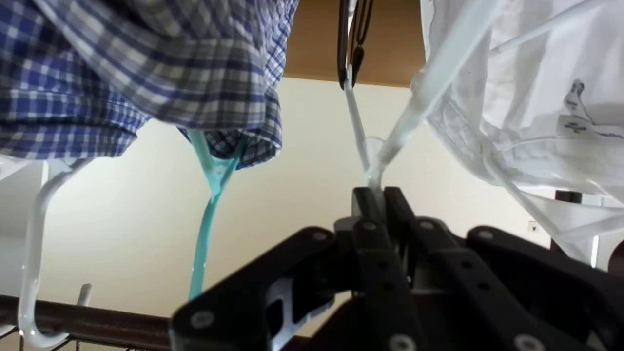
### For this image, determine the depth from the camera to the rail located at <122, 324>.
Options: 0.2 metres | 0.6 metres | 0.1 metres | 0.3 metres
0.2 metres

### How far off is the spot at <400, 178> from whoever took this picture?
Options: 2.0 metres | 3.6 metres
2.0 metres

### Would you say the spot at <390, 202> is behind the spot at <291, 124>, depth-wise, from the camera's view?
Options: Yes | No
No

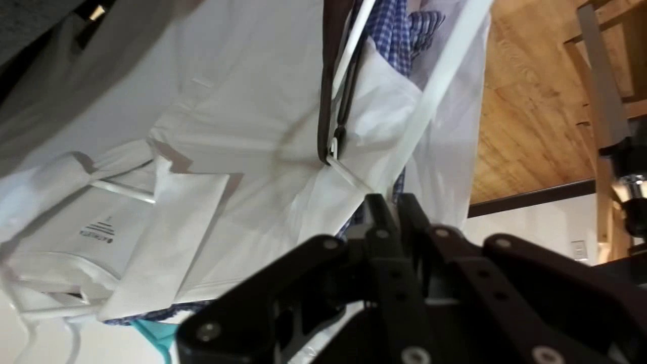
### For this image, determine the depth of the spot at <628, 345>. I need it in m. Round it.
0.1 metres

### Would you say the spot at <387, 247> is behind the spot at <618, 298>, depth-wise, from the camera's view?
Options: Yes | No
Yes

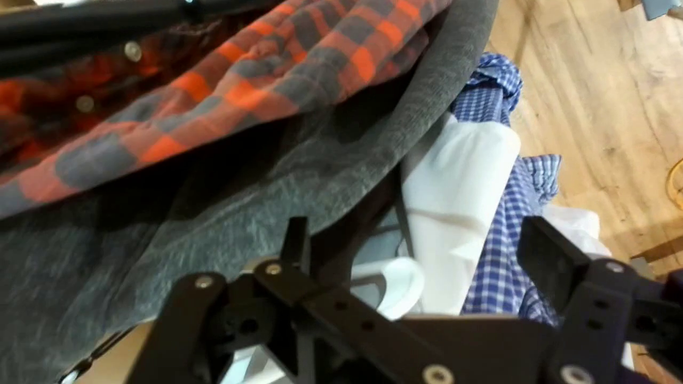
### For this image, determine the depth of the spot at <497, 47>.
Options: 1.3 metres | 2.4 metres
1.3 metres

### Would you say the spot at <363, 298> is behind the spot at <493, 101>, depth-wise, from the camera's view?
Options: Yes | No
No

